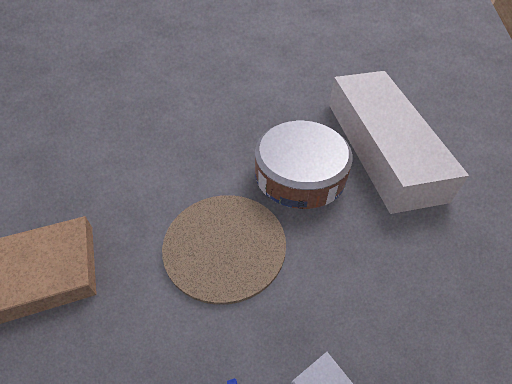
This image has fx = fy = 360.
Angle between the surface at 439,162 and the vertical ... 90°
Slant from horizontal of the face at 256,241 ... 0°
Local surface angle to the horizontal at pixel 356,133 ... 90°
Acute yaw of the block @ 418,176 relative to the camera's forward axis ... 12°
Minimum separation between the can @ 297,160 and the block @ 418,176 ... 0.021 m
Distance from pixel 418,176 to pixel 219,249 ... 0.170 m
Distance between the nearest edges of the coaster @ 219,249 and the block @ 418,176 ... 0.095 m
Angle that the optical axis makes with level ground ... 50°
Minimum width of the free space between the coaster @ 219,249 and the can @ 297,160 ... 0.009 m
